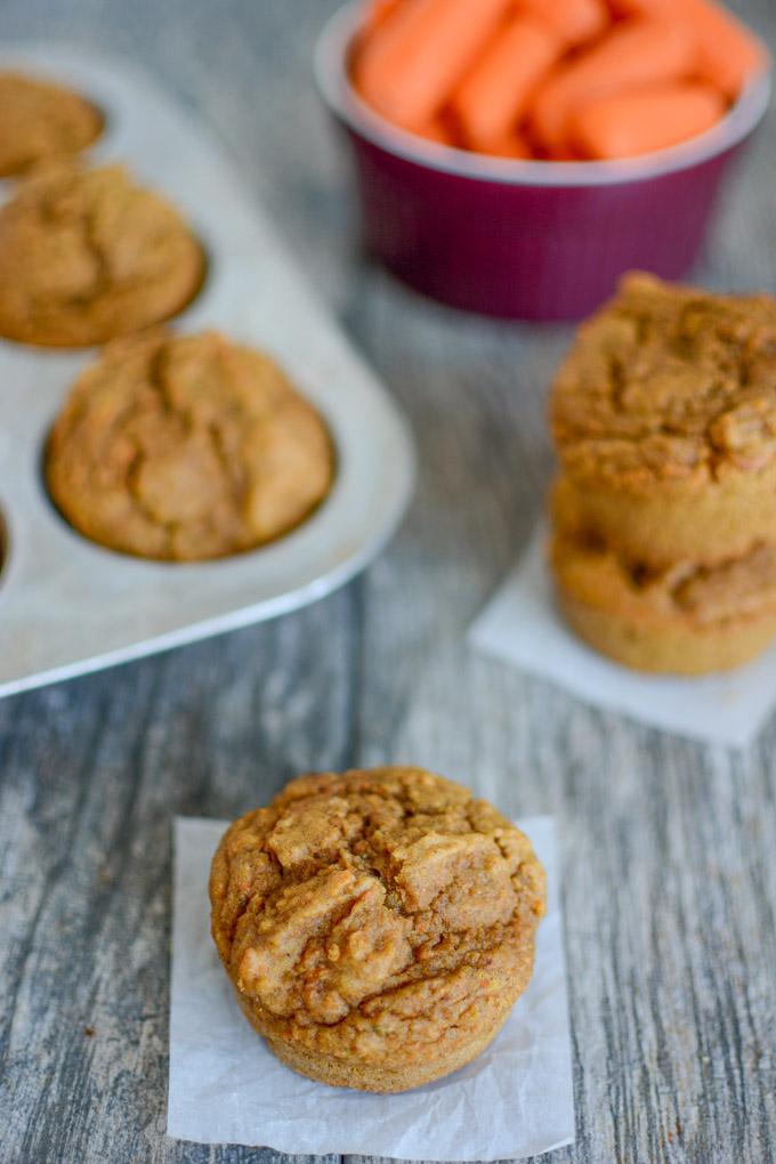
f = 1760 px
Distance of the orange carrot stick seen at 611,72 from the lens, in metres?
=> 0.487
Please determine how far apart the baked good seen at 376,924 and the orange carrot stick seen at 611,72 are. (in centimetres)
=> 25.8
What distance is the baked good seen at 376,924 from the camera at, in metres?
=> 0.349
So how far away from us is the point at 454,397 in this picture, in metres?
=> 0.527
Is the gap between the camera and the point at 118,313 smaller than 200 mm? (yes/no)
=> no
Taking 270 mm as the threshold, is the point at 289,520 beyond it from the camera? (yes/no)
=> yes
